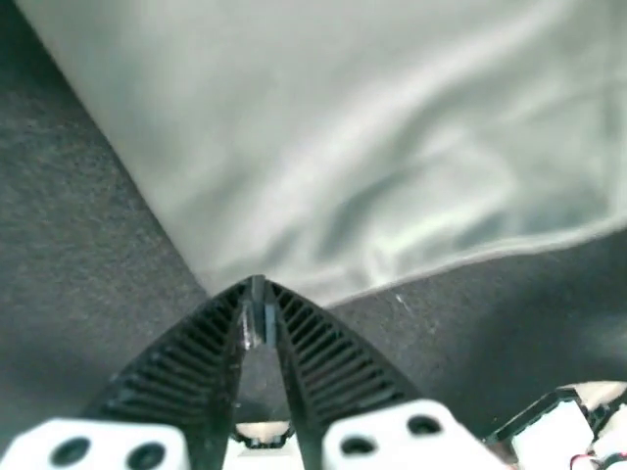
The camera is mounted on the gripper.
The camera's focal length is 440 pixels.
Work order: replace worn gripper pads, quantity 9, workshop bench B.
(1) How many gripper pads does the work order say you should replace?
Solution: 9 gripper pads
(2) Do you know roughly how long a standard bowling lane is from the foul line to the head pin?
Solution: About 18 metres (60 feet)
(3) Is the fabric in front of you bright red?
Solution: No, it's pale grey.
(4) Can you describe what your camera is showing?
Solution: A pale grey, wrinkled piece of fabric lies on a dark surface, with the tips of my black ribbed gripper fingers near its corner.
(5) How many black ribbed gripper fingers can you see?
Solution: I can see two black ribbed gripper fingers.
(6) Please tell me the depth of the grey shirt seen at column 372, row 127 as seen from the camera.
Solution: 6.6 inches.
